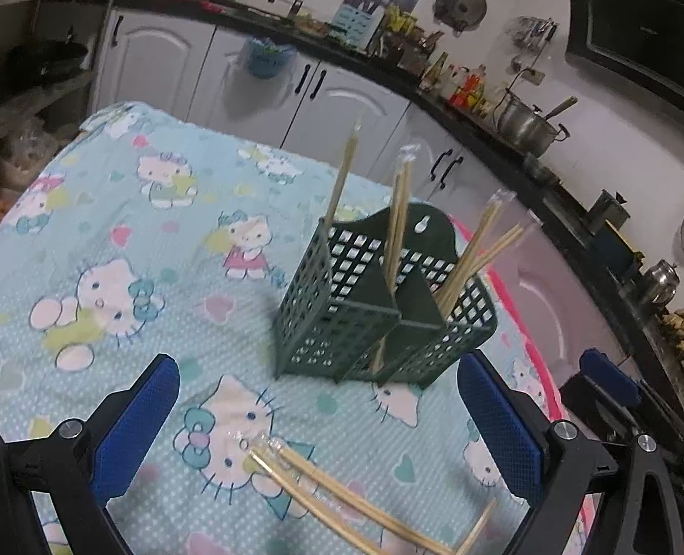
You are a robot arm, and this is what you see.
<question>Report the depth value at the point at (212, 127). Measure in cm.</question>
<answer>120.9 cm.</answer>
<question>Report the depth value at the point at (485, 521). Measure in cm.</question>
<answer>26.0 cm.</answer>
<question>Report the depth value at the point at (341, 426). Measure in cm.</question>
<answer>28.0 cm.</answer>
<question>Report the depth value at the point at (366, 407). Measure in cm.</question>
<answer>30.6 cm.</answer>
<question>Report the depth value at the point at (266, 203). Measure in cm.</question>
<answer>46.1 cm.</answer>
<question>Report the depth value at the point at (337, 472). Measure in cm.</question>
<answer>24.6 cm.</answer>
